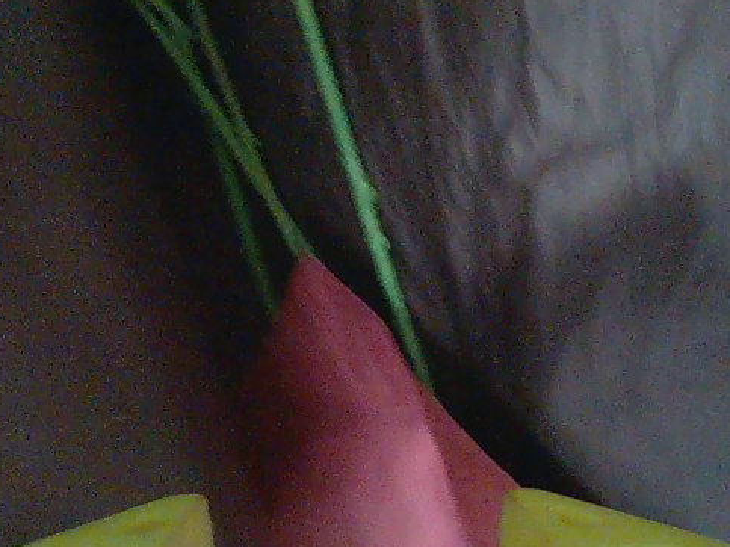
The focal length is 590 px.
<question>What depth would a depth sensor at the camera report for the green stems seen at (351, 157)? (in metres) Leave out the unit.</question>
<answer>0.210</answer>
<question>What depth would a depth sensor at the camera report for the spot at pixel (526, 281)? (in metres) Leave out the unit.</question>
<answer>0.184</answer>
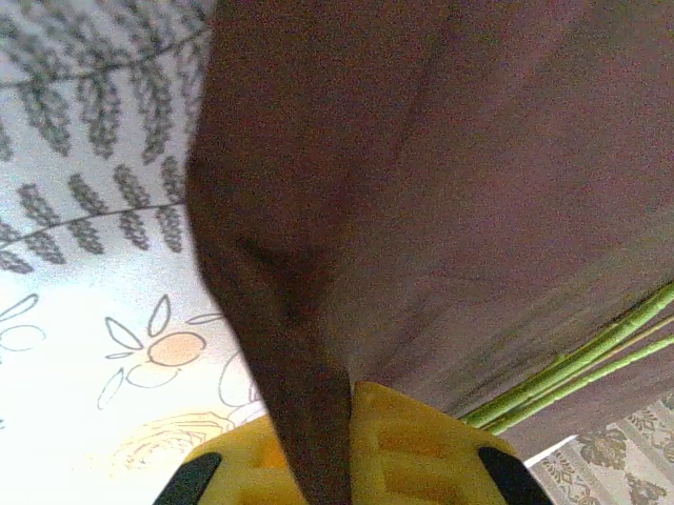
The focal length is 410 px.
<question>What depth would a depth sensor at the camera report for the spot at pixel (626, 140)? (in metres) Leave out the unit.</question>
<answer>0.090</answer>
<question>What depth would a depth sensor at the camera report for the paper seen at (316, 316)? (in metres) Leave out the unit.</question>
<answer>0.087</answer>
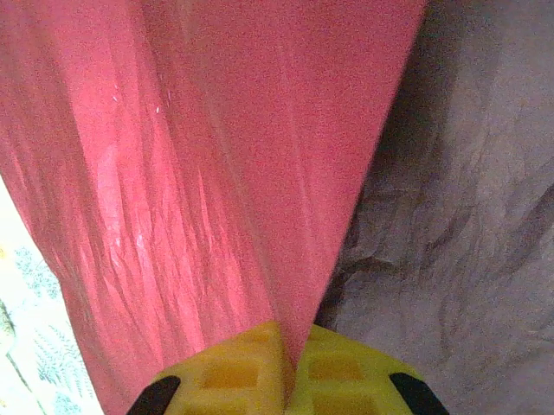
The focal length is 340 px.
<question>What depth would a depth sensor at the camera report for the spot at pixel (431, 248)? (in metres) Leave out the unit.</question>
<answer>0.154</answer>
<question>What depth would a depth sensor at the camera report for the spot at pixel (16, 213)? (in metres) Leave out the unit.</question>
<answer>0.306</answer>
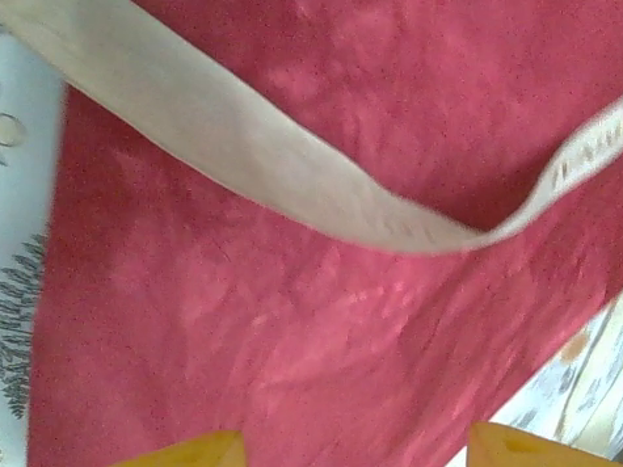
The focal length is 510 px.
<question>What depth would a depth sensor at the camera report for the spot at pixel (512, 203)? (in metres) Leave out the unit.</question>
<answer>0.165</answer>
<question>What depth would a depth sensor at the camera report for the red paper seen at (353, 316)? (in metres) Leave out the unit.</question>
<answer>0.163</answer>
